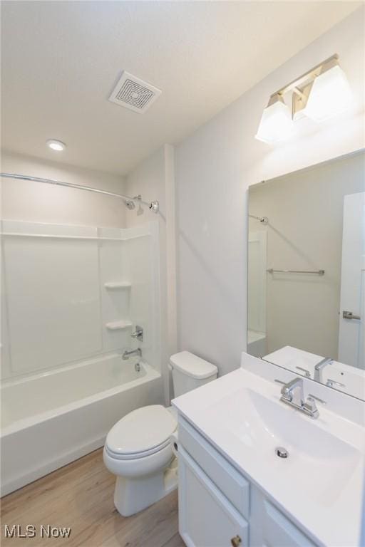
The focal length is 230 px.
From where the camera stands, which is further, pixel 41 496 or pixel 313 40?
pixel 41 496

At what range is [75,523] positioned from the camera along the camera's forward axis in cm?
130

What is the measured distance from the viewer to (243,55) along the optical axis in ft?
3.53

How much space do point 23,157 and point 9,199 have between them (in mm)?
404

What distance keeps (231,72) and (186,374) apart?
179cm

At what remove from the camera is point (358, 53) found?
0.89m

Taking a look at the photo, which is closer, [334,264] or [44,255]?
[334,264]

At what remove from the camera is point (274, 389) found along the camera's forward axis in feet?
3.73

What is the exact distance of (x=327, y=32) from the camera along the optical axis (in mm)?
960

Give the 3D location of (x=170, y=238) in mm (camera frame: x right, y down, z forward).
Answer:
(-101, -296, 1955)

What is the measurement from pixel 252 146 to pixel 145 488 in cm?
211

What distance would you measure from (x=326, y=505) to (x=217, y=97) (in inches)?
74.0

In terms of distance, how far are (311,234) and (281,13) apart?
889mm

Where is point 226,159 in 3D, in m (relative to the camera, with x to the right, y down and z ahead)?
(0.28, -0.73, 1.47)

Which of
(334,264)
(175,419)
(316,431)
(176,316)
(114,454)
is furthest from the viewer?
(176,316)

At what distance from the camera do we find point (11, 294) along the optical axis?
199cm

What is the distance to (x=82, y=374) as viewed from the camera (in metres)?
2.28

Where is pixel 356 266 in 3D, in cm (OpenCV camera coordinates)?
(73, -3, 96)

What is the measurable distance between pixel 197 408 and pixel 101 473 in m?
1.19

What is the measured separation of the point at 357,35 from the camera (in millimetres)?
885

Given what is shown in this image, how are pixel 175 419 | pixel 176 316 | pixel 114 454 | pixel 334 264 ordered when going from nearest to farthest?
pixel 334 264
pixel 114 454
pixel 175 419
pixel 176 316

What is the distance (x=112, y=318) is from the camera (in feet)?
8.36

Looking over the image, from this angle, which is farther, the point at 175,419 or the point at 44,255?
the point at 44,255
